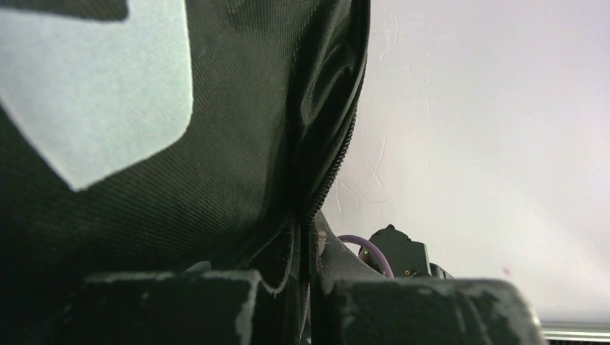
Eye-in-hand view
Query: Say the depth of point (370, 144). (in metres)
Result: Maybe 0.760 m.
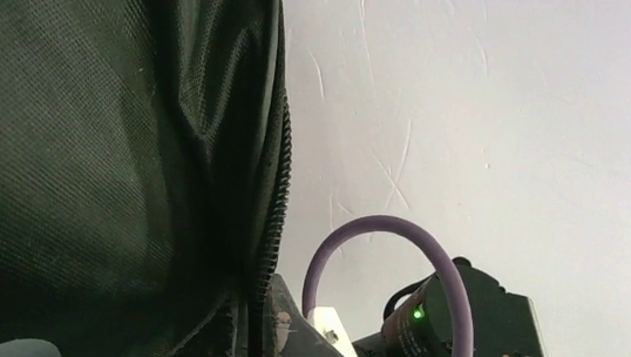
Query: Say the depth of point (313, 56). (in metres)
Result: Maybe 0.711 m.
